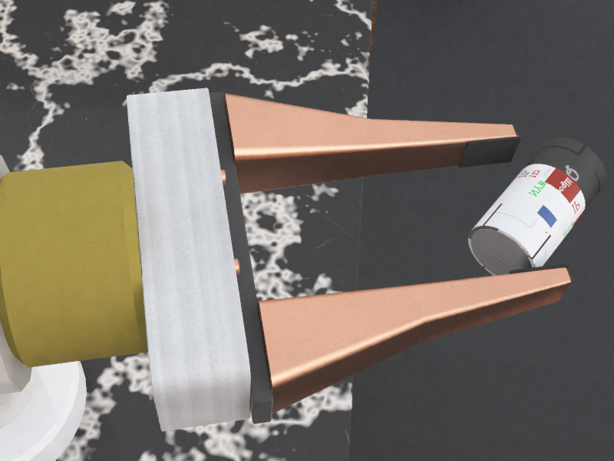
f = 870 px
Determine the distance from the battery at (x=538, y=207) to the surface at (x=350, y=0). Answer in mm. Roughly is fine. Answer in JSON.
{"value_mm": 605}
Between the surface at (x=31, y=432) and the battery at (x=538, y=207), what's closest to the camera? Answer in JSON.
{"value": "battery at (x=538, y=207)"}
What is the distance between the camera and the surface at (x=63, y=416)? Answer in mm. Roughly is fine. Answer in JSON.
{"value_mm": 570}
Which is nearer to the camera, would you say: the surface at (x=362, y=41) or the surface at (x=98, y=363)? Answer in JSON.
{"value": "surface at (x=98, y=363)"}
